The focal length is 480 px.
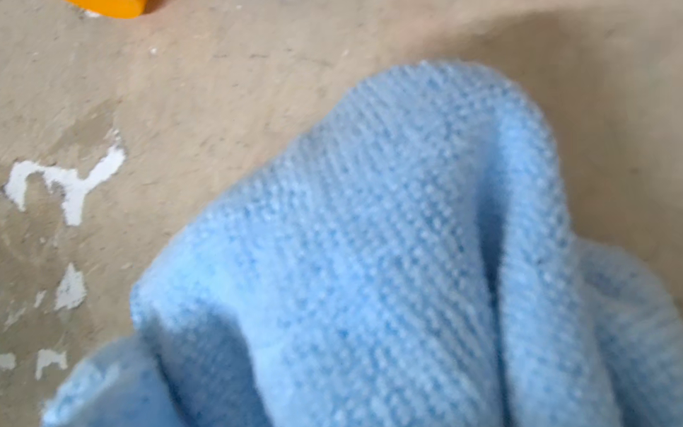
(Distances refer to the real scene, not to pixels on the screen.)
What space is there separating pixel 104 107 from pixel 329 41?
0.089m

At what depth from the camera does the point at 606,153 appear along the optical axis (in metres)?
0.090

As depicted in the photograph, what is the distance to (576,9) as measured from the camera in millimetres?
95

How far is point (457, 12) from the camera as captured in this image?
110mm

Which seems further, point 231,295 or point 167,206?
point 167,206

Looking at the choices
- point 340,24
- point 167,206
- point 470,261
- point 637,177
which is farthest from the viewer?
point 167,206

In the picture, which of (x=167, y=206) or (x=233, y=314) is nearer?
(x=233, y=314)

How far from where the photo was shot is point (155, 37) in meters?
0.166

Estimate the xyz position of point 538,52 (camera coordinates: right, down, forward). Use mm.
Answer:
(44, -33, 99)

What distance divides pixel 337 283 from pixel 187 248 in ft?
0.098

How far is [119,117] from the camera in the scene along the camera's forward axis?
0.559ft

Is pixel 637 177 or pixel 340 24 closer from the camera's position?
pixel 637 177

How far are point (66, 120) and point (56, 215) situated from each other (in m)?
0.031

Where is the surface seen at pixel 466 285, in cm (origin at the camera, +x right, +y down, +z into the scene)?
(1.7, 0.9, 6.3)

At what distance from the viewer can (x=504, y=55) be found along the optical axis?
10.3cm

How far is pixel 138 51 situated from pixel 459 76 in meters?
0.131

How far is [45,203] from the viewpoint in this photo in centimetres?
18.6

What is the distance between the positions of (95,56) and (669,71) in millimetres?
180

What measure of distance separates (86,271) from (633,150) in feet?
0.542

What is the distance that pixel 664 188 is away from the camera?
0.276 feet

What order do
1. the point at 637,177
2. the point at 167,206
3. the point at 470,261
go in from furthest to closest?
the point at 167,206 > the point at 637,177 > the point at 470,261

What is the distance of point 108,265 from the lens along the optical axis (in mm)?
166

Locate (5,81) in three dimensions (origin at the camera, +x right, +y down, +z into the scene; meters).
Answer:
(-0.128, -0.049, 0.208)
